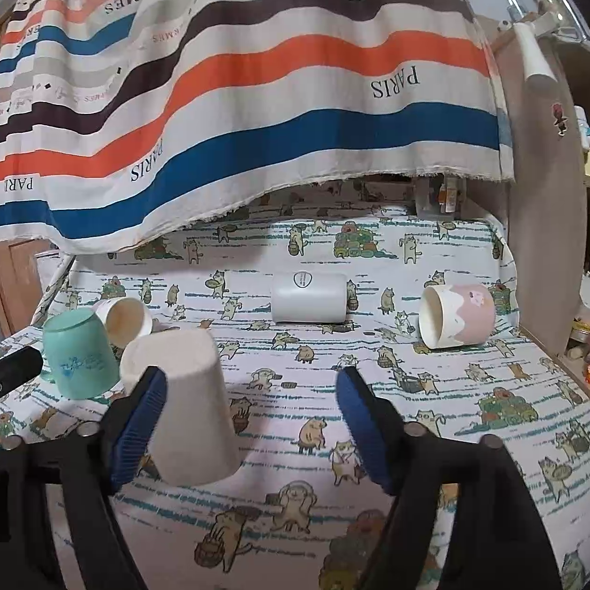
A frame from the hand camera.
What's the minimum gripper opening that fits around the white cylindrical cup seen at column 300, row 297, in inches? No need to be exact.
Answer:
It measures about 3 inches.
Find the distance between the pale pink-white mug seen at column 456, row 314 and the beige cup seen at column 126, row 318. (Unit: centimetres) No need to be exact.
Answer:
~46 centimetres
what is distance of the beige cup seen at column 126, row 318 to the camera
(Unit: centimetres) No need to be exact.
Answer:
Depth: 42 centimetres.
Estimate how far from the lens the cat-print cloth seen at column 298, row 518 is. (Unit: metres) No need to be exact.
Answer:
Roughly 0.15 metres.
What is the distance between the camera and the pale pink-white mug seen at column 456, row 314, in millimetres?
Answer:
285 millimetres or so.
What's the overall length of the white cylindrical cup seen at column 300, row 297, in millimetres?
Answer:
110 millimetres or so.
